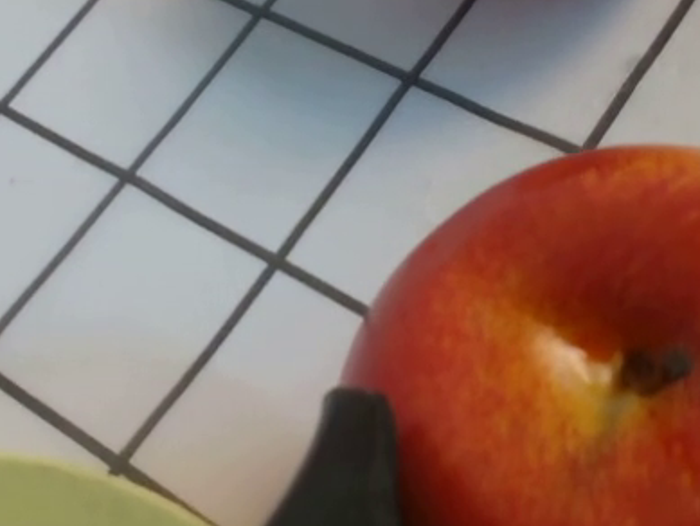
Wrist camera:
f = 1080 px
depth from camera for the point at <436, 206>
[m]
0.214m
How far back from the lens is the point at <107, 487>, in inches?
7.1in
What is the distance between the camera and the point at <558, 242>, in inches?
4.2in
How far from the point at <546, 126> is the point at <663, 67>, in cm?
2.5cm
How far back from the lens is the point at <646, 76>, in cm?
21.6cm
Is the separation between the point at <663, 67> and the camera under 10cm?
No
